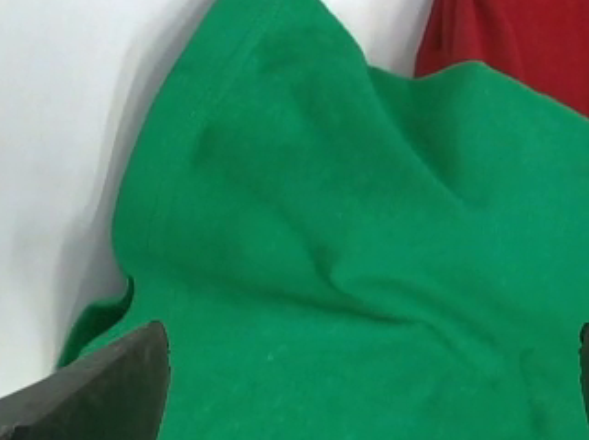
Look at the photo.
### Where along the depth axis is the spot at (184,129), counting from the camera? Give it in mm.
252

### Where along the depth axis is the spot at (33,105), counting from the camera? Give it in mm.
232

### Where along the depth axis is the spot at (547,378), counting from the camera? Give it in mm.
334

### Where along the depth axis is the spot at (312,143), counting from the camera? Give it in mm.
274

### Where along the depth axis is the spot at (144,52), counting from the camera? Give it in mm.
253

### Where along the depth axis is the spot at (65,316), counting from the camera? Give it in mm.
231

